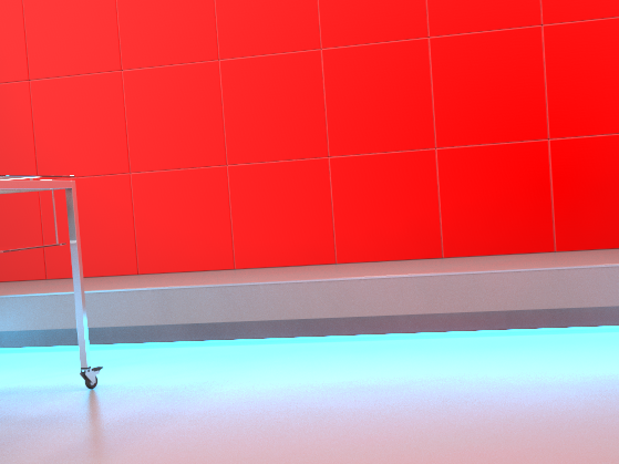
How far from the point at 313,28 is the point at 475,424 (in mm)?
2668

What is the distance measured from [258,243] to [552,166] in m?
1.40

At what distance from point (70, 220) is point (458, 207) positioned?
1943mm

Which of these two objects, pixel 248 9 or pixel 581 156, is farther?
pixel 248 9

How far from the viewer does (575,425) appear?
2245 mm

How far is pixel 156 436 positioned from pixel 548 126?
256cm

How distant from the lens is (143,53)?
4775 mm

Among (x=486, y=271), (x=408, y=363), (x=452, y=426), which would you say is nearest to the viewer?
(x=452, y=426)

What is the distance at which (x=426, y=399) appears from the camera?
8.69 feet

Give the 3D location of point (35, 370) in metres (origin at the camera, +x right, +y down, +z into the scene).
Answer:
(-1.02, 0.52, 3.66)

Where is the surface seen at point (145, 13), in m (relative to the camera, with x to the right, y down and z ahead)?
(-0.79, -1.05, 4.76)

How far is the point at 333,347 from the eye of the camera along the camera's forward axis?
3.69 meters

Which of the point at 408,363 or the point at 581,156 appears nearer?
the point at 408,363

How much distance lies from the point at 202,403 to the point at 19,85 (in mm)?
2712

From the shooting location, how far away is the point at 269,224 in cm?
466

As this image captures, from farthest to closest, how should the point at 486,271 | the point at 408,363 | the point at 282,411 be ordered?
1. the point at 486,271
2. the point at 408,363
3. the point at 282,411

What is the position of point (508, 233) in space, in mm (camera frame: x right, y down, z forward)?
(894, 5, 4390)

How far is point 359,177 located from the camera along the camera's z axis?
14.9 feet

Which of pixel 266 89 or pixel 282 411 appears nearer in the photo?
pixel 282 411

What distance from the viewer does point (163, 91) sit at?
4760 mm

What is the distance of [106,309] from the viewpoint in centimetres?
402

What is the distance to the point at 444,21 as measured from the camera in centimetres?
441

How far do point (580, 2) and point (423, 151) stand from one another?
3.06 ft
